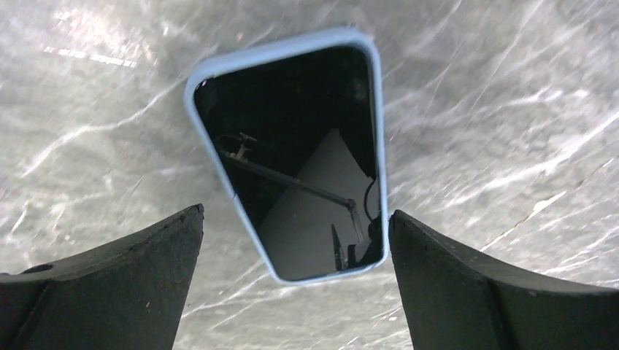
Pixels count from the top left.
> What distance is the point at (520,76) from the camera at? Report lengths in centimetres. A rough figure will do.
14 cm
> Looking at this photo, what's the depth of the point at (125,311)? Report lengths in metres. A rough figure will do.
0.09 m
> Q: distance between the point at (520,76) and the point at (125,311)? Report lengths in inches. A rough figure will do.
7 in
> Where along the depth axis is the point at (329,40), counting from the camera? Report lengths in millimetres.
119 mm
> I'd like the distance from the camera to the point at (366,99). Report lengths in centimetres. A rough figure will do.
14 cm
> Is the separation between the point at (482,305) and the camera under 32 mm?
no
